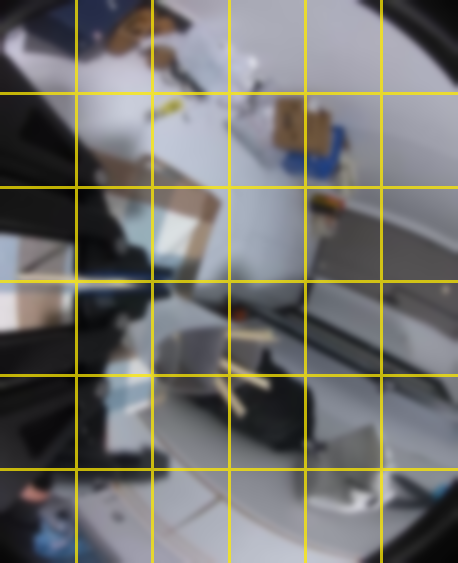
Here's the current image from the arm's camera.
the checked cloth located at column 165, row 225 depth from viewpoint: 29.7 cm
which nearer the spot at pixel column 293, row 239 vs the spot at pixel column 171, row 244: The spot at pixel column 171, row 244
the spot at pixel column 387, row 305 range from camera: 174.3 cm
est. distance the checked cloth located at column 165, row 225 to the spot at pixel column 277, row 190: 114.0 cm
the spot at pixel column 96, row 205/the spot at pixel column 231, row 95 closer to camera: The spot at pixel column 96, row 205
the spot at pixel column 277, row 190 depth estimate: 122.9 cm
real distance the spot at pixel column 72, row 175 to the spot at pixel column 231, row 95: 94.4 cm
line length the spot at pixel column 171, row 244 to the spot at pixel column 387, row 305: 233.9 cm
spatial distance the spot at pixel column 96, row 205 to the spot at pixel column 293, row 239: 174.3 cm
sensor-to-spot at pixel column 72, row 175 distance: 5.1 cm
